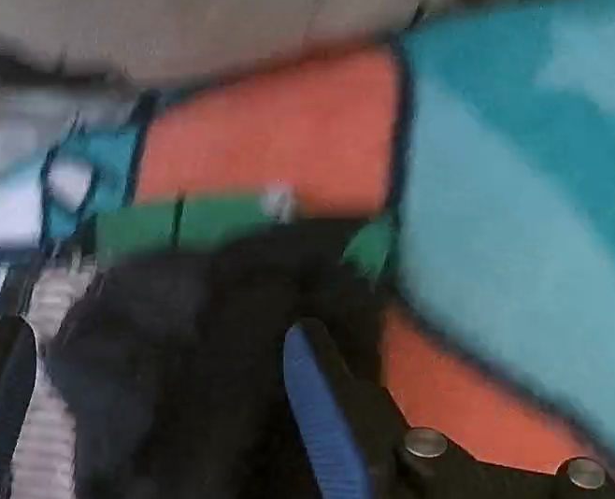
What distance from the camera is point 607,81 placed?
203 mm

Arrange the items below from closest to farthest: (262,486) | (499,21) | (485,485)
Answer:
1. (485,485)
2. (262,486)
3. (499,21)

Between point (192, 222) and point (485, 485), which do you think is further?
point (192, 222)

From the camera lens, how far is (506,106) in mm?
216

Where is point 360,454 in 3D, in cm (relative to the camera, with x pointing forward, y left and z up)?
(8.5, -0.9, -3.1)

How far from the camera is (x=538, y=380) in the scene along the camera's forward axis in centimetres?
18.4

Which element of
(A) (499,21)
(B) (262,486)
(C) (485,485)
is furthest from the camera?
(A) (499,21)

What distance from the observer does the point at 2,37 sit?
16.3 centimetres

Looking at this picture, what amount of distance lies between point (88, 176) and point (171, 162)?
0.05 metres

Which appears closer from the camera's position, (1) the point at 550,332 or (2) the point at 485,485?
(2) the point at 485,485

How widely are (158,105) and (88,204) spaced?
0.202 feet

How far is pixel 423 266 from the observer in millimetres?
210

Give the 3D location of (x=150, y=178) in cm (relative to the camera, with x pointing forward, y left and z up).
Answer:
(26.5, 7.4, 3.3)

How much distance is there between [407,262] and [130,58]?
0.13m

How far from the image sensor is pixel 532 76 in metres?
0.22

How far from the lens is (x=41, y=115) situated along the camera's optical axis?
272 millimetres

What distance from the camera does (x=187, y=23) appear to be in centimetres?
19.0

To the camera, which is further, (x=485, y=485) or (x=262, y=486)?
(x=262, y=486)

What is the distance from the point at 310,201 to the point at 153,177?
0.08 metres

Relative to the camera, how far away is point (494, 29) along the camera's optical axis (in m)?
0.23

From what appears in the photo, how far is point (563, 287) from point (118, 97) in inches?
8.77

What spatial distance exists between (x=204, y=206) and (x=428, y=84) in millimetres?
107

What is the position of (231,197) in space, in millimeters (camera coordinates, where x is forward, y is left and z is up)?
(240, 32, 22)
